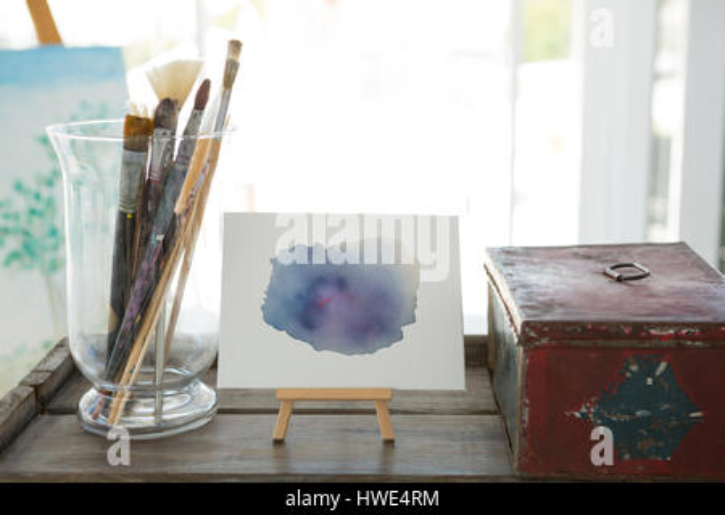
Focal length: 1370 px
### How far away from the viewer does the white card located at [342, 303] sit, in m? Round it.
approximately 1.04 m

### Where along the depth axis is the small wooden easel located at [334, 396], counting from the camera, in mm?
approximately 1029 mm

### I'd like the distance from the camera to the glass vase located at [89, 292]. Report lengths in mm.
approximately 1035 mm

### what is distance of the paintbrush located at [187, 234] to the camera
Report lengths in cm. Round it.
approximately 101 cm

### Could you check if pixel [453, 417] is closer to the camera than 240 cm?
yes

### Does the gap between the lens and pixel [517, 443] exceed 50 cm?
yes

